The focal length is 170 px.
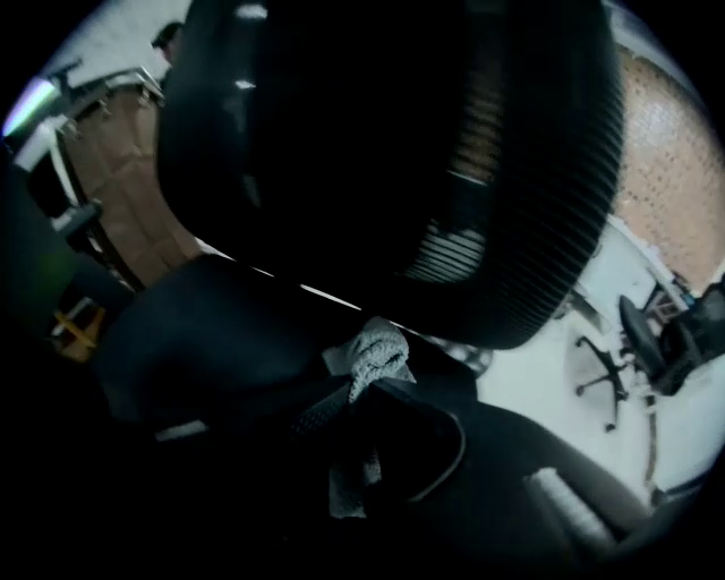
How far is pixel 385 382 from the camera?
0.325 ft

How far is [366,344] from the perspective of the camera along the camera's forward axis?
0.113 metres

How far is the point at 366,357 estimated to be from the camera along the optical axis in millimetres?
108

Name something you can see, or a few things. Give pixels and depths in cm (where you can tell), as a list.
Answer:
- pale cloth (375, 351): 11.0 cm
- dark seat (204, 339)

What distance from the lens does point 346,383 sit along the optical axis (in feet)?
0.321

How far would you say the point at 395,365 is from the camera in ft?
0.360
